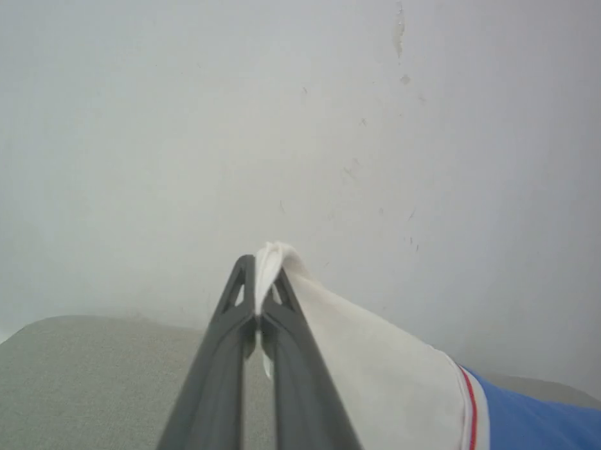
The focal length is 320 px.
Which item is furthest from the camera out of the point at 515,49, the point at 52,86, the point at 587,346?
the point at 587,346

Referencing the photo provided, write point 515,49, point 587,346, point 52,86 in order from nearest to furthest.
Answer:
1. point 52,86
2. point 515,49
3. point 587,346

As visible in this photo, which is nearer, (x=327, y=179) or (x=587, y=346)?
(x=327, y=179)

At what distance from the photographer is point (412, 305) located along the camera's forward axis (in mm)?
727

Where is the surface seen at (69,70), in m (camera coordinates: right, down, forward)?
(-0.417, -0.280, 0.522)

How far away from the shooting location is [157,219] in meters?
0.615

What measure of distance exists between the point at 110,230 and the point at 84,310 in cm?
20.2

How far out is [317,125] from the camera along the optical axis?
60.0 cm

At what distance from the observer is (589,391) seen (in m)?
0.853

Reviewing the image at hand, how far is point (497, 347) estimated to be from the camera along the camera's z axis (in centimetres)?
78.4

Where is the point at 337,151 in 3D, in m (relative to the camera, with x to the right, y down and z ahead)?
(0.069, -0.141, 0.617)

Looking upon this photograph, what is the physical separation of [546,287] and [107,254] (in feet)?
3.140

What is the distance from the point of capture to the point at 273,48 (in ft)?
1.823

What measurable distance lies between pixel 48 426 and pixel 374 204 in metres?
0.600

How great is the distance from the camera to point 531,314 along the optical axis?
2.514 ft

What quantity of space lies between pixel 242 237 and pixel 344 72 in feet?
1.210

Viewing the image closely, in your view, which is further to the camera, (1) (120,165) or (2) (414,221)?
(2) (414,221)

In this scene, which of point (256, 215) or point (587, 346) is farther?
point (587, 346)

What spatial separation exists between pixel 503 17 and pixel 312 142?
409mm

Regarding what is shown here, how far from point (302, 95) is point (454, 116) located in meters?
0.292

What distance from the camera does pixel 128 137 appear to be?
565mm

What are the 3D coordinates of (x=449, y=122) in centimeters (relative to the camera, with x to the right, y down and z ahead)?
(28.2, -19.6, 62.8)

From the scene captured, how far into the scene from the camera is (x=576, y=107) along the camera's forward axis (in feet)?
2.122
